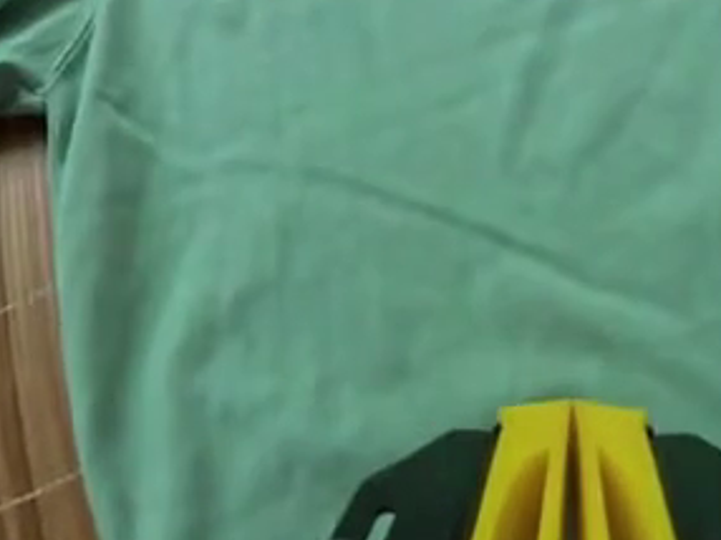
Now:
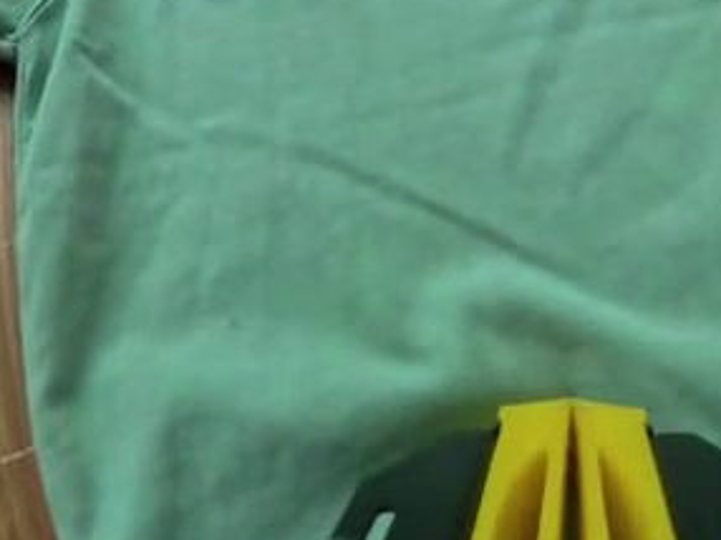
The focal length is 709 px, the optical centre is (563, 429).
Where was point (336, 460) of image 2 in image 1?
[347, 470]
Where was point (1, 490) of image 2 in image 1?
[56, 510]
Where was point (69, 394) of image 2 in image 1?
[107, 421]
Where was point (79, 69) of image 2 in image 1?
[101, 115]
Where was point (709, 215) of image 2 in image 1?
[713, 194]
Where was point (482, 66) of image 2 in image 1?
[480, 68]
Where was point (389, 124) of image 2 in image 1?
[390, 137]
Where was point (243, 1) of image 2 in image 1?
[250, 31]
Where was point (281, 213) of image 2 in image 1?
[291, 234]
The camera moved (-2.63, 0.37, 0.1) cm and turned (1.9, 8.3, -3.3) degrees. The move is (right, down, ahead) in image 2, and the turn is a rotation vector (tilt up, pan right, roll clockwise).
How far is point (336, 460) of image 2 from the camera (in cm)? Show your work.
Match in image 1: (347, 470)
Lens distortion: small
Without the rotation = (347, 470) rotated by (-1.9, -8.3, 3.3) degrees = (225, 480)
Disparity in x = 225 − 336 = -111 px
Pixels from centre = 225 − 563 = -338 px
Depth = (focal length × move right − pixels from centre × move ahead) / disparity = (709 × (-2.63) − (-338) × 0.1) / (-111) = (-1864.67 − (-33.8)) / (-111) = -1830.87 / (-111) = 16.5 cm
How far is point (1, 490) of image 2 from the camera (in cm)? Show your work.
Match in image 1: (56, 510)
Lens distortion: too large to triangulate
Estimated depth ≈ 14.9 cm
